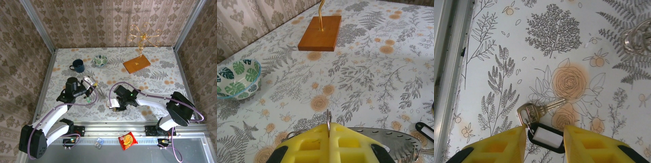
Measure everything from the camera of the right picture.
L/R of the gold key seen at x=532, y=110 w.r.t. gripper: Left
the gold key seen at x=532, y=110 depth: 13.7 cm
